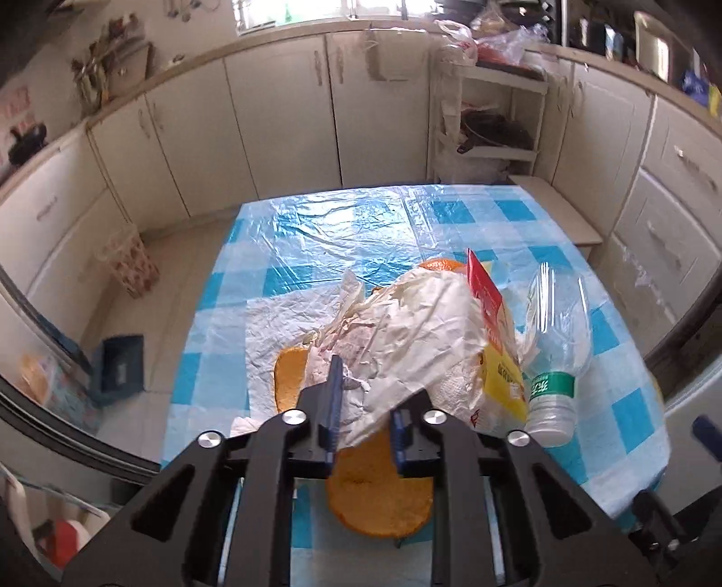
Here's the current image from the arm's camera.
Q1. From where the camera stands, is the bag at pixel [418, 325] or the spot at [231, 300] closer?
A1. The bag at pixel [418, 325]

Q2. From where the camera stands, is the spot at [496, 300] or the spot at [304, 218] closer?
A2. The spot at [496, 300]

Q3. From where the camera stands, is the spot at [301, 276] or the spot at [389, 374] closer?
A3. The spot at [389, 374]

Q4. From where the camera stands, is the spot at [551, 197] or the spot at [221, 285] closer?
A4. The spot at [221, 285]

Q5. The spot at [231, 300] from the bag at pixel [418, 325], distance? (in meters)
A5. 0.243m

